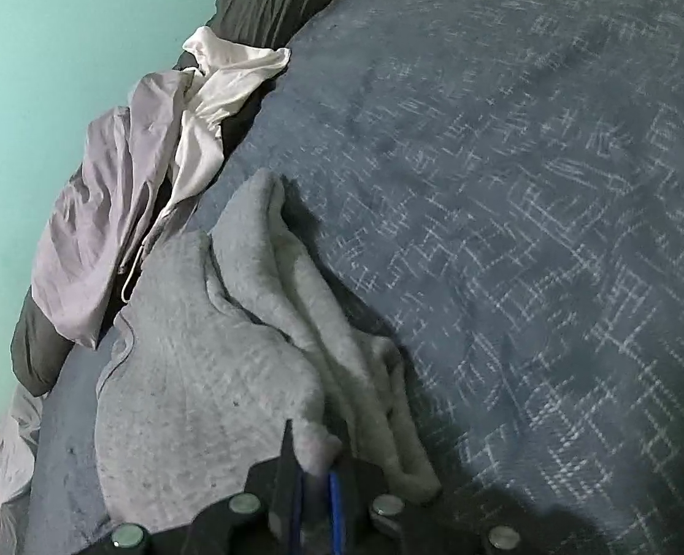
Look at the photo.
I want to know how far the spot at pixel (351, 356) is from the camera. 14.6 cm
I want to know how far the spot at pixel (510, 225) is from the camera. 14.3 cm
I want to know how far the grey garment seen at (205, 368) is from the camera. 17.7 cm
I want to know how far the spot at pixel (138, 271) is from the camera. 54.6 cm
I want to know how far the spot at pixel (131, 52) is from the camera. 88.9 cm
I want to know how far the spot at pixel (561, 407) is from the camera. 9.3 cm
